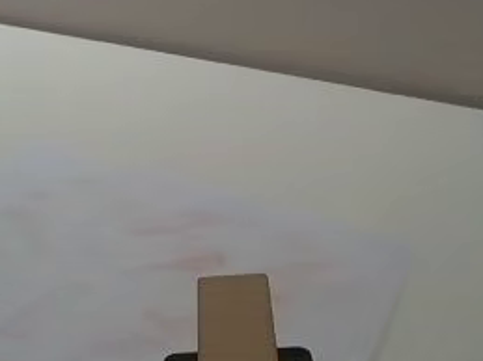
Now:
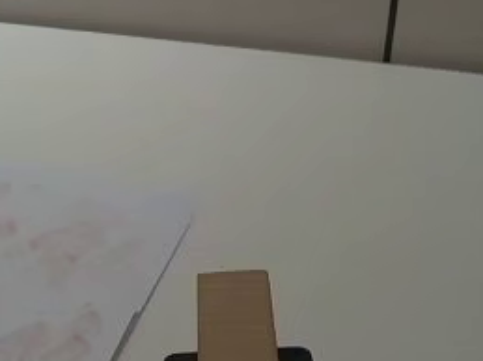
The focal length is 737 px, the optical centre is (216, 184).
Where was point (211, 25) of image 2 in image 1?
[370, 69]
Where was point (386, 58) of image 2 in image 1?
out of view
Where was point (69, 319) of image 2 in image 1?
out of view
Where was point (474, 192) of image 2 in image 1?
out of view
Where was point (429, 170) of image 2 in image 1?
out of view
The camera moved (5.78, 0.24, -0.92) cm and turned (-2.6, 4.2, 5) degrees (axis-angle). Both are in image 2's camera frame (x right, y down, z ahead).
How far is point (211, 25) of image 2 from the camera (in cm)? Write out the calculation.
Same point in image 1: (370, 69)
Lens distortion: small
Corrected for the turn = (370, 69) rotated by (2.6, -4.2, -5) degrees = (304, 25)
Disparity in x = 304 − 211 = 93 px
Pixels from centre = 304 − 216 = 88 px
Depth = (focal length × move right − pixels from centre × move ahead) / disparity = (737 × 5.78 − 88 × (-0.92)) / 93 = (4259.86 − (-80.96)) / 93 = 4340.82 / 93 = 46.7 cm
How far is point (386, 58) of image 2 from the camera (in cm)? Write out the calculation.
Same point in image 1: out of view, so can't triangulate
Depth by eye ≈ 45.7 cm
